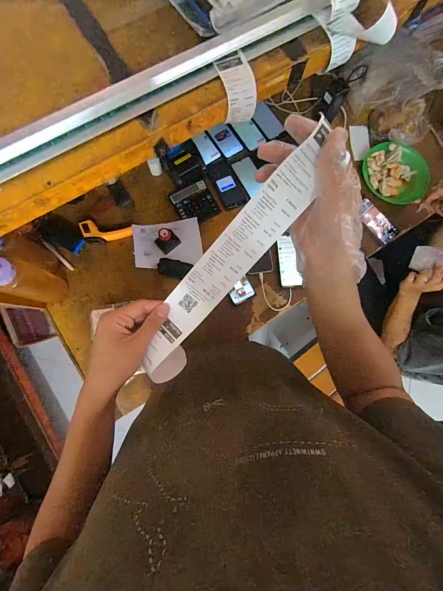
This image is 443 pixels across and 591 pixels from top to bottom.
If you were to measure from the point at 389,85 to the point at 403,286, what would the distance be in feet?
2.199

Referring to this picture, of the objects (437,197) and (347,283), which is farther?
(437,197)

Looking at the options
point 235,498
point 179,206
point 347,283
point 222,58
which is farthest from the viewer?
point 179,206

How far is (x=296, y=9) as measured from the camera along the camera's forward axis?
17.98 inches

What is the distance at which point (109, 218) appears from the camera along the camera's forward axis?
845 mm

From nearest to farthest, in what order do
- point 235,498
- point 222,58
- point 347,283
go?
point 347,283, point 235,498, point 222,58

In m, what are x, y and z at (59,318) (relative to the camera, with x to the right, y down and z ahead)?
(-0.468, 0.065, 0.738)

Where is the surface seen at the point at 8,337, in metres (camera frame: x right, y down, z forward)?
(-1.149, 0.227, 1.376)

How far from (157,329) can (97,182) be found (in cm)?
27.9

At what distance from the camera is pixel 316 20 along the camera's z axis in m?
0.453

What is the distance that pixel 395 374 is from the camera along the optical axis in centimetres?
36.2

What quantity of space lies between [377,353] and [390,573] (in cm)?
24.1

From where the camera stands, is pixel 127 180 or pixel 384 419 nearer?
pixel 384 419

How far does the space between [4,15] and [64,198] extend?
32.2 centimetres

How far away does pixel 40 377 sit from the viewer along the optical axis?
4.758 feet

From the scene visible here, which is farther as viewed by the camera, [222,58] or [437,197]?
[437,197]

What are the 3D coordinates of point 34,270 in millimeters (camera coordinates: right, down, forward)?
(-543, -72, 744)

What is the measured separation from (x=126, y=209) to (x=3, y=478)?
1.370 meters

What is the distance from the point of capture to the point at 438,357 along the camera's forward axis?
2.566 feet

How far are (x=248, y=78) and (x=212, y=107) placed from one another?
0.084 metres

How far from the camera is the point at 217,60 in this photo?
1.428 ft

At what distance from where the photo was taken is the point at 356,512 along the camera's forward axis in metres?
0.326

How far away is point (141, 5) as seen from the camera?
0.462 metres
